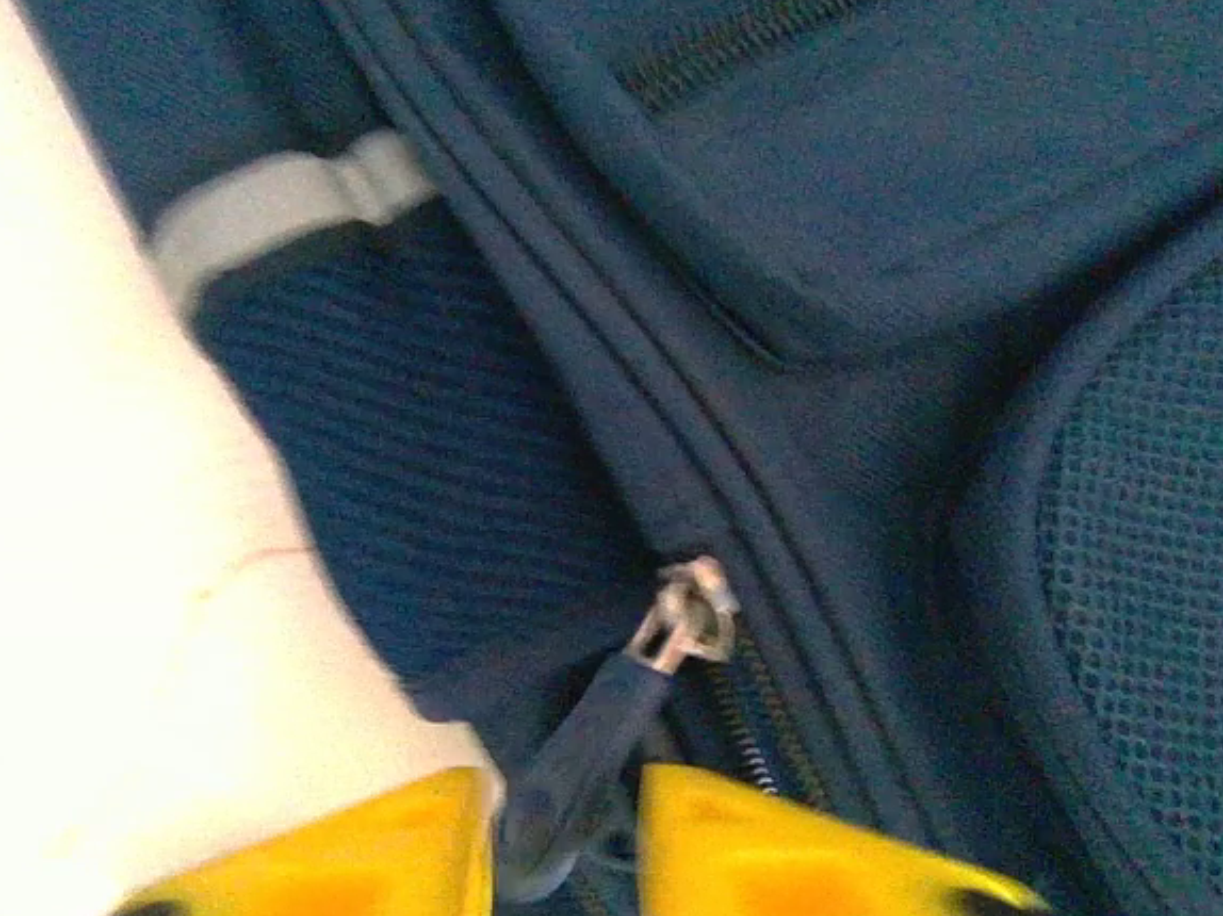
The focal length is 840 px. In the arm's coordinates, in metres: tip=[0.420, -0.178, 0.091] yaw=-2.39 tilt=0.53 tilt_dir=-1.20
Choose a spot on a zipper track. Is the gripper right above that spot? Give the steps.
Zipper track: pixel (708, 52)
Where the gripper would land: (517, 741)
Error right in the picture ≈ 0.023 m
Error up in the picture ≈ 0.095 m
Picture right, in the arm's axes = (cos(yaw), sin(yaw)) = (cos(-2.39), sin(-2.39)) = (-0.731, -0.683)
Picture up, in the arm's axes = (-sin(yaw), cos(yaw)) = (0.683, -0.731)
Move = error right * picture right + error up * picture up = 0.023 * (-0.731, -0.683) + 0.095 * (0.683, -0.731) = (0.048, -0.085) m
New position = tip + move = (0.420, -0.178) + (0.048, -0.085) = (0.468, -0.263) m
Distance to move = sqrt(0.048^2 + (-0.085)^2) = 0.098 m
Lined up (within 0.02 m)? 0.098 >= 0.02, so no
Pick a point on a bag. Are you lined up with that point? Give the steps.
Bag: pixel (863, 267)
Where the gripper would land: (517, 741)
Error right in the picture ≈ 0.042 m
Error up in the picture ≈ 0.065 m
Picture right, in the arm's axes = (cos(yaw), sin(yaw)) = (cos(-2.39), sin(-2.39)) = (-0.731, -0.683)
Picture up, in the arm's axes = (-sin(yaw), cos(yaw)) = (0.683, -0.731)
Move = error right * picture right + error up * picture up = 0.042 * (-0.731, -0.683) + 0.065 * (0.683, -0.731) = (0.014, -0.076) m
New position = tip + move = (0.420, -0.178) + (0.014, -0.076) = (0.434, -0.254) m
Distance to move = sqrt(0.014^2 + (-0.076)^2) = 0.077 m
Lined up (within 0.02 m)? 0.077 >= 0.02, so no
